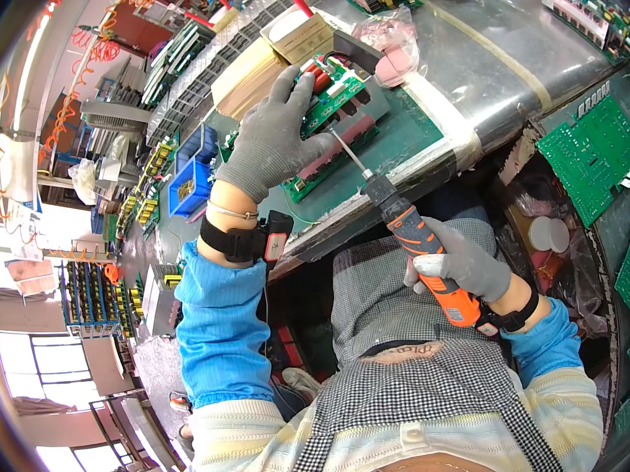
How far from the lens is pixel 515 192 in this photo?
494 mm

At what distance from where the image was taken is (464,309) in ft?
0.82

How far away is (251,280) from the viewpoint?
254 millimetres

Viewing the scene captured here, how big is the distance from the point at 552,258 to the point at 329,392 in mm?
676

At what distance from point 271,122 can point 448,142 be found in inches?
8.96

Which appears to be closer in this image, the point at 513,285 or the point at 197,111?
the point at 513,285

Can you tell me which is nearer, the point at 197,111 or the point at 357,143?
the point at 357,143

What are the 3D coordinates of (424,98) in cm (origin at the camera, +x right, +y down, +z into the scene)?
(15.8, -20.6, 28.9)

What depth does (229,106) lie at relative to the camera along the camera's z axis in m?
0.44

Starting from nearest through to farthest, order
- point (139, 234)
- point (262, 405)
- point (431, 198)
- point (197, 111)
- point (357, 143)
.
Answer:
point (262, 405), point (357, 143), point (431, 198), point (197, 111), point (139, 234)

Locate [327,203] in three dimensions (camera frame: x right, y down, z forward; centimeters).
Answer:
(2.0, -5.0, 36.9)

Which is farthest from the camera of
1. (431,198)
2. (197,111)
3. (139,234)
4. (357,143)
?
(139,234)

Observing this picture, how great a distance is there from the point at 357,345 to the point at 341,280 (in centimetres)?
16.0

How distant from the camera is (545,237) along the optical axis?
1.414ft

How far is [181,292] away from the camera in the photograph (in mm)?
238

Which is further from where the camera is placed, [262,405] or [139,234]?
[139,234]

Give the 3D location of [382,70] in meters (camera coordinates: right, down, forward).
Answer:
(0.107, -0.278, 0.324)

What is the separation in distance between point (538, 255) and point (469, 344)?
0.50 metres

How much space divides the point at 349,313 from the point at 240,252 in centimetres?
33.2

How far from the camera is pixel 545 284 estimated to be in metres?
0.45

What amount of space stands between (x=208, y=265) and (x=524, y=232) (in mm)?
761

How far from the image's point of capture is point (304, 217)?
38.7 cm

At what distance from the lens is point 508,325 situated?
0.777 feet
